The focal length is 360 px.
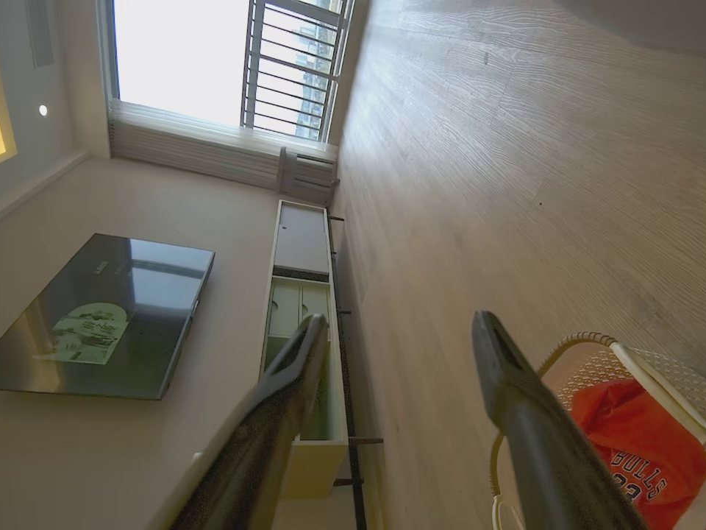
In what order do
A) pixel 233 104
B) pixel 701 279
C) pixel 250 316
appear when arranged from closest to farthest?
pixel 701 279, pixel 250 316, pixel 233 104

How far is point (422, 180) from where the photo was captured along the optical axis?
1.323 metres

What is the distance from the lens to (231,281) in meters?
2.476

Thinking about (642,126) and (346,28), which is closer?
(642,126)

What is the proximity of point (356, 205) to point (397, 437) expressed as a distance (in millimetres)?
1639

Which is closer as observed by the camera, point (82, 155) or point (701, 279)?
point (701, 279)

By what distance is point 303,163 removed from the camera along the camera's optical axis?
3.491 meters

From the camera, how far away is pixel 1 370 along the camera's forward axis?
1.615 m

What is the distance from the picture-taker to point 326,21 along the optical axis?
340.5 cm

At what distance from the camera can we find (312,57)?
3.559 meters

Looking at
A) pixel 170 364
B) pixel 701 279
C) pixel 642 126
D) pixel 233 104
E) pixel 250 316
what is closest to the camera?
pixel 701 279

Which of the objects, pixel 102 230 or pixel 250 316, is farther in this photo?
pixel 102 230

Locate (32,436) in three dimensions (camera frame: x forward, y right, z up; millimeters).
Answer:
(1497, -1231, -659)

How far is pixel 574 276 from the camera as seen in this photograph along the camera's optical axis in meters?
0.571

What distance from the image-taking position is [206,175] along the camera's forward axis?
375.3 centimetres

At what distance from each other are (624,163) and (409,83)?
1.345 m

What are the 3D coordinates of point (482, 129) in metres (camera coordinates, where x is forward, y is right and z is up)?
(0.936, 0.343, 0.362)

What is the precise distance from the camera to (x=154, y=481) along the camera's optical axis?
55.84 inches

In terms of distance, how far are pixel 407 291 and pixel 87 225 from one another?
8.201 feet

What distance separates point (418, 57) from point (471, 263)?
1.085 m

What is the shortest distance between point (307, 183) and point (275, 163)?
0.369 metres

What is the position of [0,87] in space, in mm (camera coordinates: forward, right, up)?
(2727, -2488, 1251)

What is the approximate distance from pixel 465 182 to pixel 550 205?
364 mm
